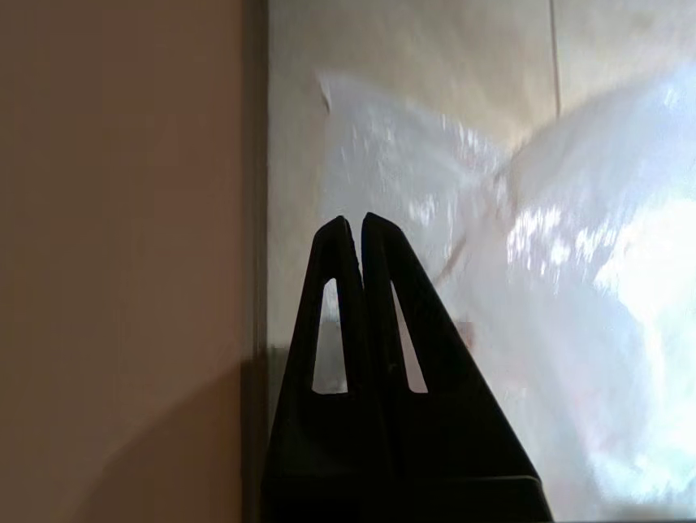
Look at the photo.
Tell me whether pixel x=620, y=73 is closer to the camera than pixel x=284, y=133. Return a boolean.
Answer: true
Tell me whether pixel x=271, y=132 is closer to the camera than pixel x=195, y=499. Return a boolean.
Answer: false
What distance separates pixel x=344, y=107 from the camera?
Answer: about 56.0 cm
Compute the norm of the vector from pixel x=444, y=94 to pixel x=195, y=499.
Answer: about 44.5 cm
